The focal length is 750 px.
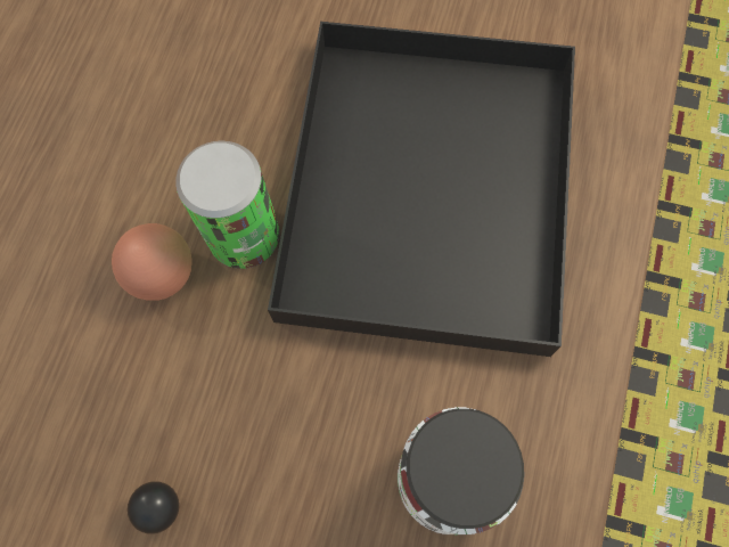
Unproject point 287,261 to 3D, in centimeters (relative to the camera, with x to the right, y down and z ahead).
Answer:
(-7.0, -1.1, 67.6)

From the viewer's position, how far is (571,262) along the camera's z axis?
674 millimetres

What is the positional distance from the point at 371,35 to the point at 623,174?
275 mm

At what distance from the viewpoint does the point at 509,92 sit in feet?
2.40

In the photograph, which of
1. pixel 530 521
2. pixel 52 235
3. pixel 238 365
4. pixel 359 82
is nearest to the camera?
pixel 530 521

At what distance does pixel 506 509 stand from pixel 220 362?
0.920 ft

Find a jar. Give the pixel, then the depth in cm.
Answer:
(460, 472), 50.0 cm

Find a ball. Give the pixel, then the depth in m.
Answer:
[153,507], 0.572 m

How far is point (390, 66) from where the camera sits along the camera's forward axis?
74.3cm

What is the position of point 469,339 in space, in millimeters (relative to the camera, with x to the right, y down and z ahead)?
(88, 55, 625)

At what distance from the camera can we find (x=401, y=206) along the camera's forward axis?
69.2cm

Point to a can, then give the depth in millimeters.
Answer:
(229, 203), 565 millimeters

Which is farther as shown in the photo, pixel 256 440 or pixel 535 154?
pixel 535 154

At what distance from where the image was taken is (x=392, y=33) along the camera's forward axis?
71.9 centimetres

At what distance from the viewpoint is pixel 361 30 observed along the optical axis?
0.72 metres

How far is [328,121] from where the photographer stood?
2.373ft

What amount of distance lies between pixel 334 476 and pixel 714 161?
4.160 ft

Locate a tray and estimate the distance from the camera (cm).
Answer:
(431, 190), 69.7 cm

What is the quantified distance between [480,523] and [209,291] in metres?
0.32

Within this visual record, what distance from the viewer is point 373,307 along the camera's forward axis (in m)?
0.66

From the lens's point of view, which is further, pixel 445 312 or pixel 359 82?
pixel 359 82
